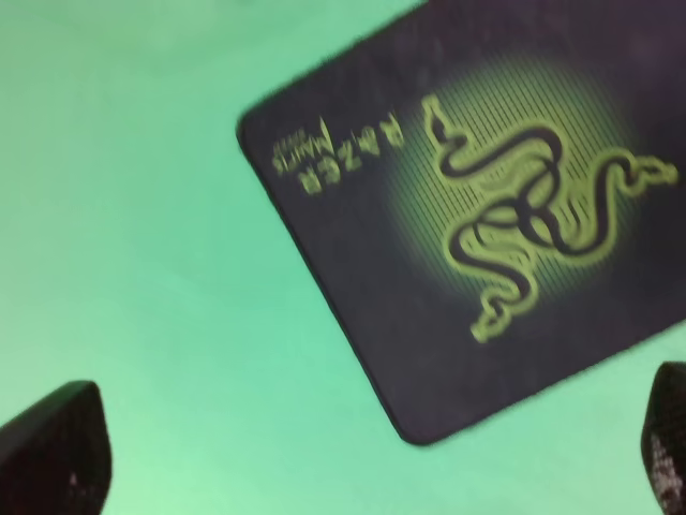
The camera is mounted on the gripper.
1. Please report the distance between the lens and pixel column 189, row 249. (Unit: centimeters)
42.6 cm.
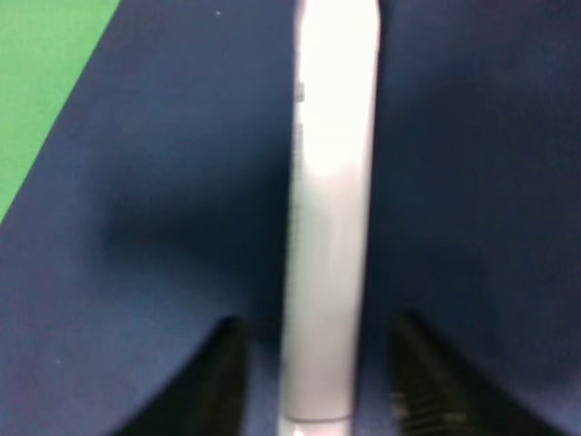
2. Please report the distance between the lens and pixel column 412, row 51. (Unit: centimeters)
13.4 cm.
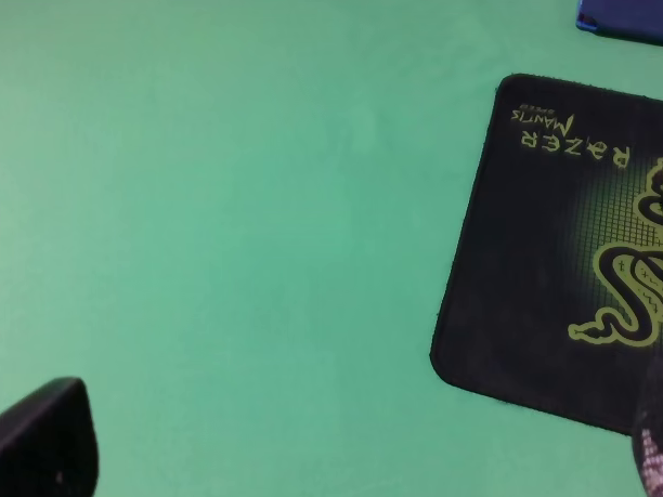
3. Please report the distance between the lens and pixel column 181, row 249. (Unit: centimeters)
41.3 cm.
